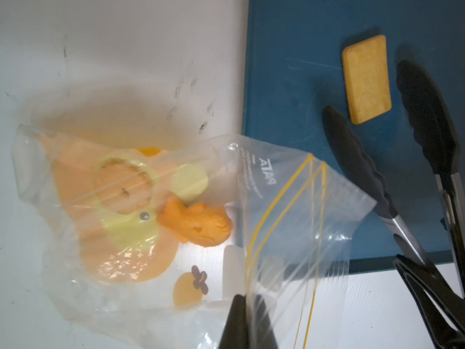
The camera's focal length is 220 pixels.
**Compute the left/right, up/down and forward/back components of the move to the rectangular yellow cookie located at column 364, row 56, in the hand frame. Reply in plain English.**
8.9 centimeters to the right, 9.5 centimeters up and 12.7 centimeters forward to reach the rectangular yellow cookie.

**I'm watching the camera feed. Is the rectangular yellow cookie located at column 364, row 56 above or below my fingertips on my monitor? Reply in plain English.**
In the picture, the rectangular yellow cookie located at column 364, row 56 is above the fingertips.

